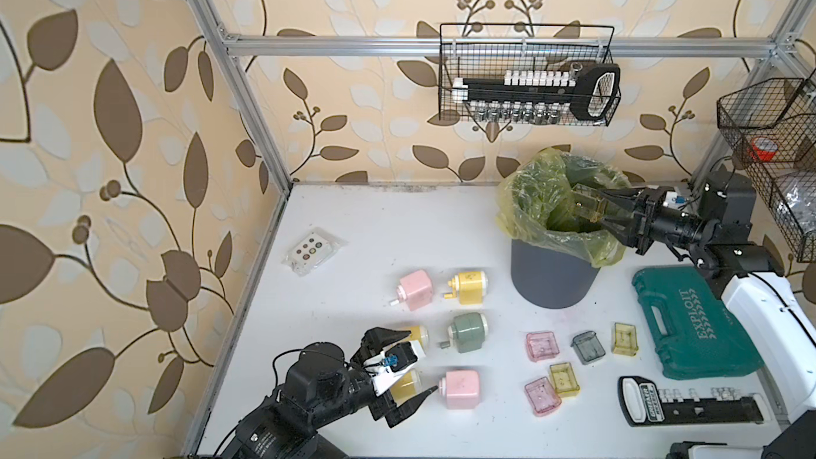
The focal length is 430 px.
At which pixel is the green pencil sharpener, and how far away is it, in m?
(467, 331), 0.866 m
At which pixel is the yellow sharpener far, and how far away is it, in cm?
(468, 288), 94.4 cm
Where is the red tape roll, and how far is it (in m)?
(762, 149), 0.819 m
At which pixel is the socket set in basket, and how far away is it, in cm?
(591, 92), 85.0 cm
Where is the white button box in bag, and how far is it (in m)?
(314, 247), 1.051 m
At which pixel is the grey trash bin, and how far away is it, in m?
(544, 282), 1.002 m
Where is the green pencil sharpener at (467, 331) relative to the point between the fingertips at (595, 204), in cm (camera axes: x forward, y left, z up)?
11.8, 22.2, -24.8
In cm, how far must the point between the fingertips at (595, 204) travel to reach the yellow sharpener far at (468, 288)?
34.1
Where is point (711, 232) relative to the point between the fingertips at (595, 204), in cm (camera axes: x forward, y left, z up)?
-14.7, -11.7, -4.6
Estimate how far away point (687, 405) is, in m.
0.837
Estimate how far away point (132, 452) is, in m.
0.720
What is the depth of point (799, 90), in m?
0.839
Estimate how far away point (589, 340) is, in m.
0.930
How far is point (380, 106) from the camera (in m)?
1.065
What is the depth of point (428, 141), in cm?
113.9
